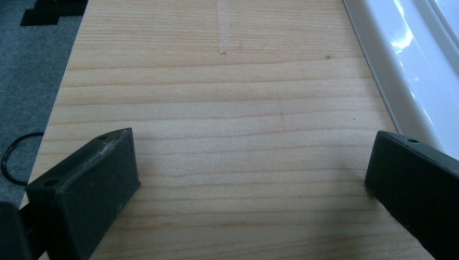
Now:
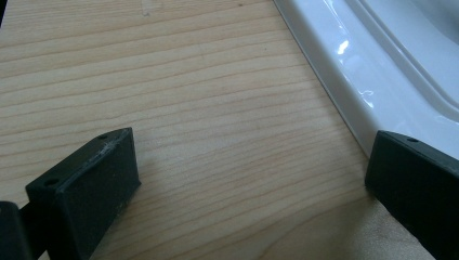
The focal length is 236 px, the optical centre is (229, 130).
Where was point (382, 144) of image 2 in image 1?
on the gripper
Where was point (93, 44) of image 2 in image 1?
[163, 81]
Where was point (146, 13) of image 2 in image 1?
[223, 51]
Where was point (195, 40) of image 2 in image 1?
[274, 94]
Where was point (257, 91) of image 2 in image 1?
[340, 172]
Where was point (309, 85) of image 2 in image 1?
hidden
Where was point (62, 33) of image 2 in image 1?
[132, 61]
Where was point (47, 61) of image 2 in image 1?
[113, 92]
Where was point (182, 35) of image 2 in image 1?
[260, 85]
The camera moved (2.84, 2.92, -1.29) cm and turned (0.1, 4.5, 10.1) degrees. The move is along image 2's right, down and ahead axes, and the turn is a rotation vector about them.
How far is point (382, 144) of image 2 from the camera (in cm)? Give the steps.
Match in image 1: it moves with the camera, so can't triangulate
Depth by eye ≈ 7.7 cm
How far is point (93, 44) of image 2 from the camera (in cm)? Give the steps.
Match in image 1: (163, 81)
Lens distortion: small
With the camera's turn undone = (163, 81) rotated by (-0.1, -4.5, -10.1) degrees = (135, 94)
Parallax in y = 94 - 44 = 50 px
Pixels from centre = 94 - 130 = -36 px
Depth = (focal length · move down - pixels from centre · move ahead) / parallax = (236 · 2.92 - (-36) · (-1.29)) / 50 = (689.12 - 46.44) / 50 = 642.68 / 50 = 12.9 cm
